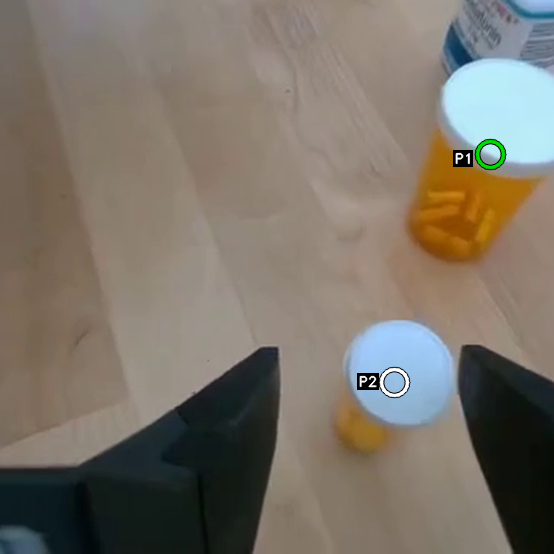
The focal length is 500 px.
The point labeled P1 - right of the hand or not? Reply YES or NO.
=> YES
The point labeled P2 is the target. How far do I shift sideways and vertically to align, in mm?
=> Move the gripper 7 mm to the right and 7 mm down.
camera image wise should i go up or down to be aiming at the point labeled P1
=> Direction: up.
